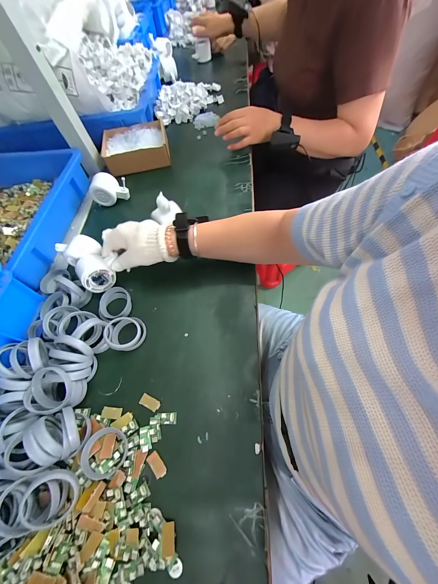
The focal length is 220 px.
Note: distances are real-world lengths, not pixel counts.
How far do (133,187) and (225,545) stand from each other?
0.731 m

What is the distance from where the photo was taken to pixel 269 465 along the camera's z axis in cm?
40.0

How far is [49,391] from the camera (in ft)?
1.145

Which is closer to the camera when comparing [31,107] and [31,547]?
[31,547]

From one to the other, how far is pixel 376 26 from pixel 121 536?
991 mm

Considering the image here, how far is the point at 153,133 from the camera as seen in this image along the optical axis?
0.673m

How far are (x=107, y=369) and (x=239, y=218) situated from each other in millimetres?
344

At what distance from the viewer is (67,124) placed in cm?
57.7

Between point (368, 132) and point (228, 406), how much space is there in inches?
29.32

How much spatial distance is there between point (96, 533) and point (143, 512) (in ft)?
0.201

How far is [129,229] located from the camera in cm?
39.5

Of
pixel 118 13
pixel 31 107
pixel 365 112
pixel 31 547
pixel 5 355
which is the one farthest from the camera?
pixel 118 13

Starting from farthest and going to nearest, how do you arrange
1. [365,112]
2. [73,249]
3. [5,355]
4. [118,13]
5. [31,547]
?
1. [118,13]
2. [365,112]
3. [73,249]
4. [5,355]
5. [31,547]

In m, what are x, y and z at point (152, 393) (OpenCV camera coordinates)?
(-0.105, 0.165, 0.338)

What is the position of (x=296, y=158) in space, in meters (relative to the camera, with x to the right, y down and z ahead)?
(0.266, -0.449, 0.795)

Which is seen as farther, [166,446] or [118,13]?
[118,13]

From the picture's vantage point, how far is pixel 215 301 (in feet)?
1.329

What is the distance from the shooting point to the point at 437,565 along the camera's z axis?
118 mm

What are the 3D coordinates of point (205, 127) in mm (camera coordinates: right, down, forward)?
(-42, -499, 730)

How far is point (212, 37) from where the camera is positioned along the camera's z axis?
3.136ft

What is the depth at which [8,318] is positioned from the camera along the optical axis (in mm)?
364

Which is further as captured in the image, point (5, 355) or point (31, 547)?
point (5, 355)

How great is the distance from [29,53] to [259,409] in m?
0.785
